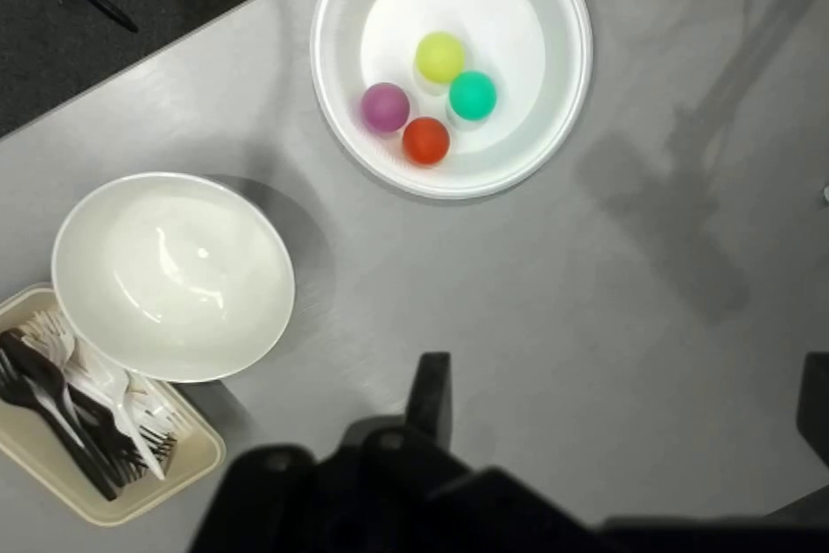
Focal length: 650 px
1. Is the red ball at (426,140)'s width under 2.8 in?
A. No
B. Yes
B.
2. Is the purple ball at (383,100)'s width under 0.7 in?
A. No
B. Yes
A.
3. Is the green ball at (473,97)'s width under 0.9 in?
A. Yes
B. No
B.
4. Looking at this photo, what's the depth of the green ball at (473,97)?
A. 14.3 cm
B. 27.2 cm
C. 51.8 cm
C.
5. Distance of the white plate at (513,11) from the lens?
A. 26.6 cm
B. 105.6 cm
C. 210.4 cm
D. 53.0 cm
D.
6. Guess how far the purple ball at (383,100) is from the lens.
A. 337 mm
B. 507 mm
B.
